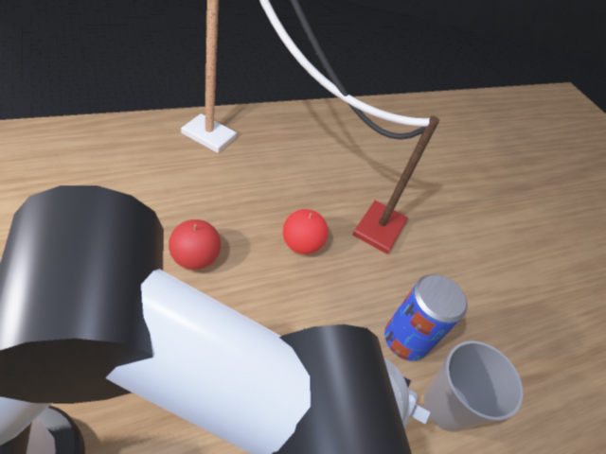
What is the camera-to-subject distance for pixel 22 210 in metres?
0.227

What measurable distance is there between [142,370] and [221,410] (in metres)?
0.041

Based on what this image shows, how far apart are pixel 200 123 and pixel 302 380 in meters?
0.671

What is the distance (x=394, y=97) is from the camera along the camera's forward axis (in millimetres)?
1008

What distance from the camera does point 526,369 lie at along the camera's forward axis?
24.90 inches

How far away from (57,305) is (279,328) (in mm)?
434

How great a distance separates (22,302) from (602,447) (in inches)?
27.12

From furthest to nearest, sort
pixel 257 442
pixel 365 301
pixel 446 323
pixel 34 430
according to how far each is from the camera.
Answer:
pixel 365 301 → pixel 446 323 → pixel 34 430 → pixel 257 442

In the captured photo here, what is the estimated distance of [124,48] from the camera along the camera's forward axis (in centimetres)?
227.2

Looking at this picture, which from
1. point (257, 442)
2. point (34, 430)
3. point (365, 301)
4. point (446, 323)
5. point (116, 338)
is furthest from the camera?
point (365, 301)

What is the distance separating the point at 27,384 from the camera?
0.207 m

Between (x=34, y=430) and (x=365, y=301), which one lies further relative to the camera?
(x=365, y=301)

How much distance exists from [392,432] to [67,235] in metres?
0.182

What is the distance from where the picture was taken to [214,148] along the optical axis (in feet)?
2.580

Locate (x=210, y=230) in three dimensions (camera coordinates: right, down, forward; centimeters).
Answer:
(-12.5, 0.4, 60.9)

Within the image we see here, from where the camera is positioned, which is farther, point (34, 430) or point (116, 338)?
point (34, 430)

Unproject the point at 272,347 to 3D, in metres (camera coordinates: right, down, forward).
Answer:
(-0.016, 0.062, 0.229)

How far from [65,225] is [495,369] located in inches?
19.78

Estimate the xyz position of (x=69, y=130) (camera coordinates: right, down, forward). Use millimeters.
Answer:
(-396, -163, 761)

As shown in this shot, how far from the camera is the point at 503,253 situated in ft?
2.515

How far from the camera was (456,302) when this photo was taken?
532mm

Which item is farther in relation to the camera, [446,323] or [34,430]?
[446,323]

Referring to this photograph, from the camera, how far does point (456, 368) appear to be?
0.566m
